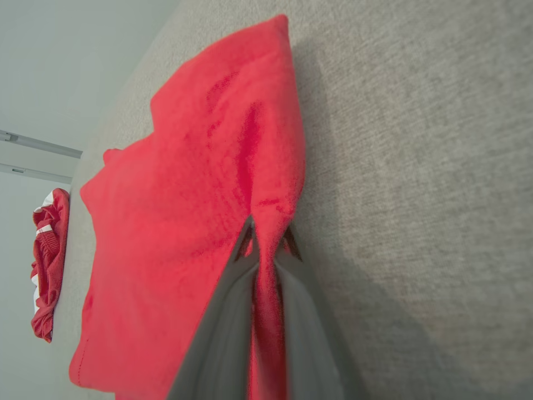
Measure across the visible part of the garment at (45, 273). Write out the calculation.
Real size ≈ 28.3 cm
Endpoints: (39, 337), (53, 191)
Size in pixels = √((53 − 39)² + (337 − 191)²) = 147 px
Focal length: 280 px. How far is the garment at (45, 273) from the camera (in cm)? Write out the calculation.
Distance from the camera = focal length × real size / size in pixels = 280 × 28.3 / 147 = 53.9 cm
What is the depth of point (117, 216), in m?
0.182
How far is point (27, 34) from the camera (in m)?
0.622
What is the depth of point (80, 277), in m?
0.351
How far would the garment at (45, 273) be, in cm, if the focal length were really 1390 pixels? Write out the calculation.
Distance from the camera = focal length × real size / size in pixels = 1390 × 28.3 / 147 = 267.6 cm
